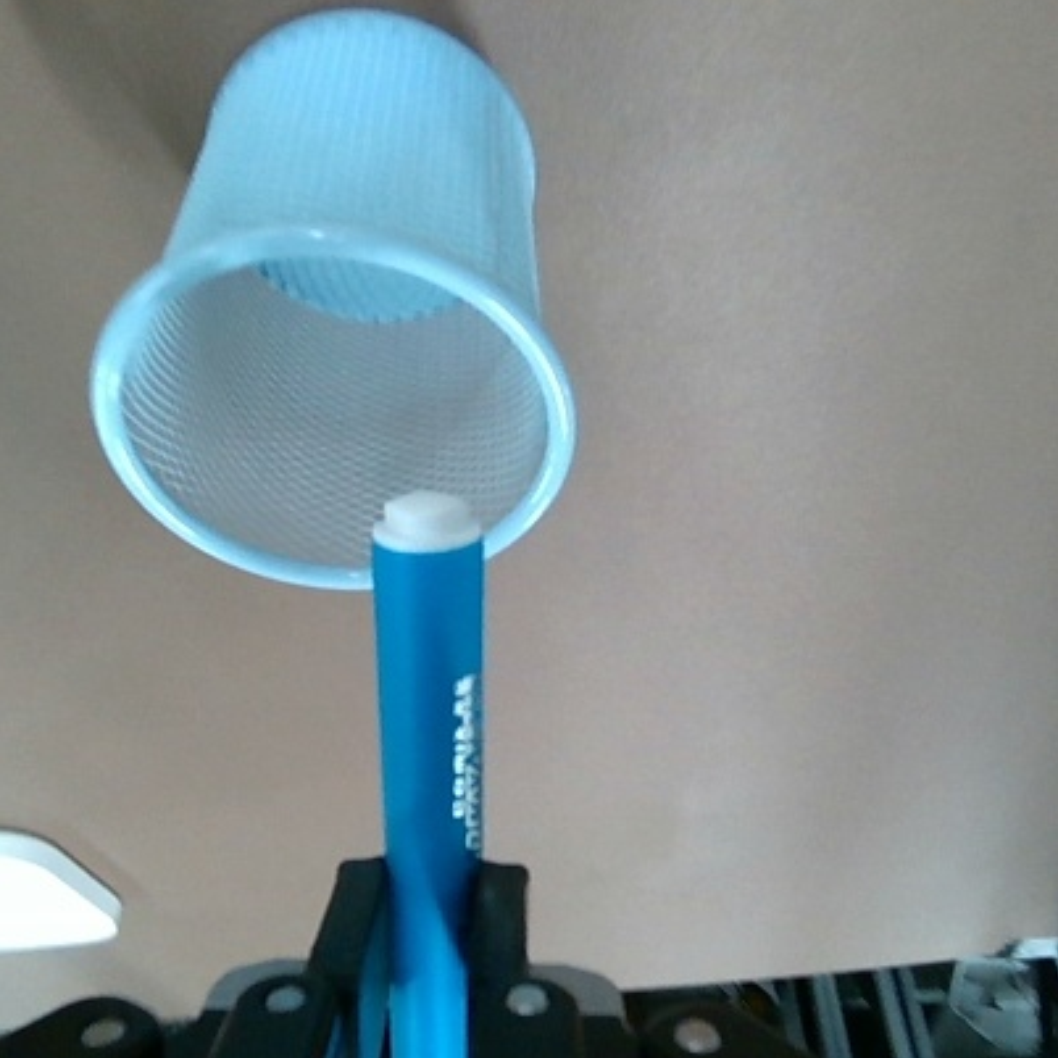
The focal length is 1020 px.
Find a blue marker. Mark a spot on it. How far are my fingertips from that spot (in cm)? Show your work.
Where the fingertips would meet: at (439, 927), depth ≈ 16.4 cm
Blue marker: at (427, 540), depth ≈ 12.4 cm
Ahead = object depth - fingertip depth = 12.4 - 16.4 = -4.0 cm
Right of the fingertips ≈ 0.1 cm
Down from the fingertips ≈ -6.2 cm
Total distance = √(ahead² + right² + down²) = √((-4.0)² + 0.1² + (-6.2)²) = 7.4 cm
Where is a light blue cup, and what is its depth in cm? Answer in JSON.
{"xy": [327, 353], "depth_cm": 26.9}
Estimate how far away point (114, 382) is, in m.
0.180
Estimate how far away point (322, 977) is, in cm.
12.3
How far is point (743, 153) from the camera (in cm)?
25.0
